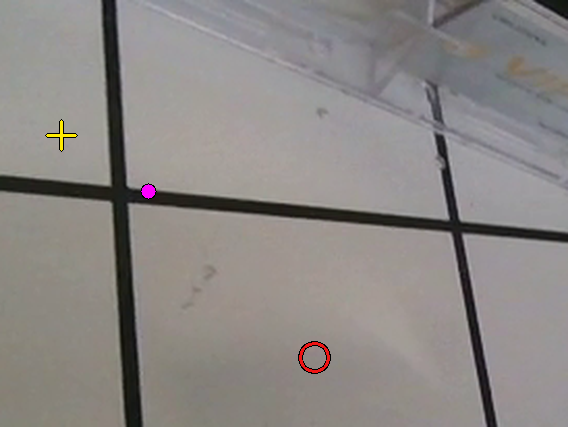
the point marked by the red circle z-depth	0.20 m
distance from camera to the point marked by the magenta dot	0.20 m
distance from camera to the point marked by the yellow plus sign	0.20 m
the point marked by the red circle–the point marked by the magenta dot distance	0.06 m
